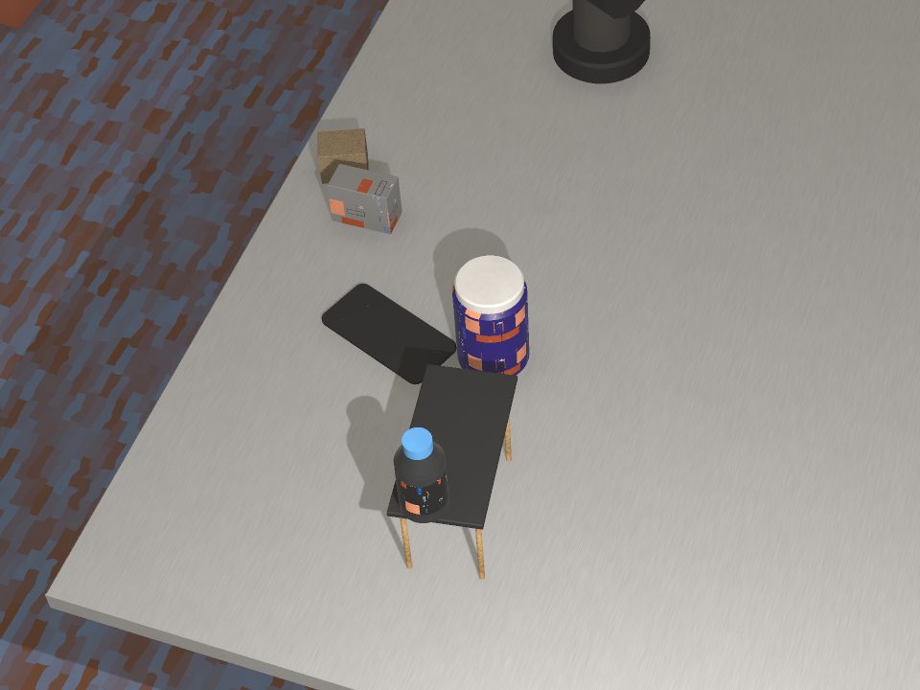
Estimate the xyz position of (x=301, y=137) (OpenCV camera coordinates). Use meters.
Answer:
(-0.293, -0.383, 3.326)

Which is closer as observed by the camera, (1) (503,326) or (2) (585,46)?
(1) (503,326)

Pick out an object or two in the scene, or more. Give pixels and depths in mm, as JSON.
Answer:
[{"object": "bottle", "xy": [421, 477], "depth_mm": 1760}]

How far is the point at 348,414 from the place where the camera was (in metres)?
2.075

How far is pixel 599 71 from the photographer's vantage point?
2.382m

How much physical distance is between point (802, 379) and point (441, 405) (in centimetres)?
44.6

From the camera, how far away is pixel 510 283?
2.007 meters

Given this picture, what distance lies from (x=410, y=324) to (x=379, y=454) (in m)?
0.187

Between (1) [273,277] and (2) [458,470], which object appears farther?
(1) [273,277]

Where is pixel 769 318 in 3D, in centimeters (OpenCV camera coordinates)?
(36.6, -3.1, 213.4)

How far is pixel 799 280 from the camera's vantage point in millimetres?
2169

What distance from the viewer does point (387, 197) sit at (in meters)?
2.202

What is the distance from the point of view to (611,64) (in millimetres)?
2377

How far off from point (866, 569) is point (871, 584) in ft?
0.059

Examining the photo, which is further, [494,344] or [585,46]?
[585,46]

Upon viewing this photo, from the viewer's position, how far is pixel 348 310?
2.165 m

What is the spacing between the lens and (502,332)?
2019 mm

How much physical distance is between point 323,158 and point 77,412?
0.879 meters
